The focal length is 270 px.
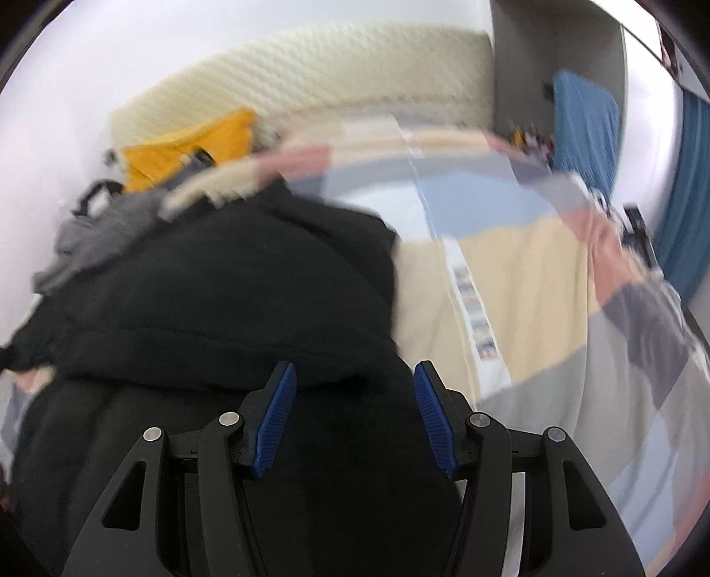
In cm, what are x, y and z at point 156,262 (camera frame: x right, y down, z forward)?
(-20.7, -3.5, 23.4)

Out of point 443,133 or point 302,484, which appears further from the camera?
point 443,133

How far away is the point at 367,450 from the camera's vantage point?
15.1cm

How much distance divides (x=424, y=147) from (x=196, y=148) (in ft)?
2.388

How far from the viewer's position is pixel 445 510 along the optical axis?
118 mm

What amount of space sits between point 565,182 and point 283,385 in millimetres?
698

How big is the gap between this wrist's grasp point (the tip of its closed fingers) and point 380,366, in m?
0.053

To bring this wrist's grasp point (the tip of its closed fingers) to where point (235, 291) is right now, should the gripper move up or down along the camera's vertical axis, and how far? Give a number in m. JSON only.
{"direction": "up", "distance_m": 0.040}

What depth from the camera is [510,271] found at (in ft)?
0.980

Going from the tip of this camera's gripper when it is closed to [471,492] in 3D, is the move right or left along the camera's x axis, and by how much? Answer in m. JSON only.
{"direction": "right", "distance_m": 0.028}

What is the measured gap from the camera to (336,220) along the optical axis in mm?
283

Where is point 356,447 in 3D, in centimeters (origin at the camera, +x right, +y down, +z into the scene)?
(0.3, 9.6, 15.4)

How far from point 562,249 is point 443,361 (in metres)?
0.267

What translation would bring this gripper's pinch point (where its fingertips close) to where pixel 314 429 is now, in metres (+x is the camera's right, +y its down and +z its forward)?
(-0.026, 0.052, 0.034)

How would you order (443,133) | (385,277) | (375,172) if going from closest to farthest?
(385,277), (375,172), (443,133)

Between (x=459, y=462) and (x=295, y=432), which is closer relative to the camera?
(x=459, y=462)

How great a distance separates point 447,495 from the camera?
126 millimetres

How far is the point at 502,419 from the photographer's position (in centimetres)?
17.1

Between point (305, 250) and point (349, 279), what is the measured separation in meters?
0.048

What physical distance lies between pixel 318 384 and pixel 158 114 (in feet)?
4.235

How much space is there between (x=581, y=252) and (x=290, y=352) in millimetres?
406

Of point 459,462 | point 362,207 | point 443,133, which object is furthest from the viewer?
point 443,133

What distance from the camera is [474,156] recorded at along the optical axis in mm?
549

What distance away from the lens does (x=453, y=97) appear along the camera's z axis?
80.6 cm

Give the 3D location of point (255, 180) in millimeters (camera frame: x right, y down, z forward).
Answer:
(-230, -275, 583)

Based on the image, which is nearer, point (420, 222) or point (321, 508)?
point (321, 508)

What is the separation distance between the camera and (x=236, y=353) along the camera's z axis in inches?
7.16
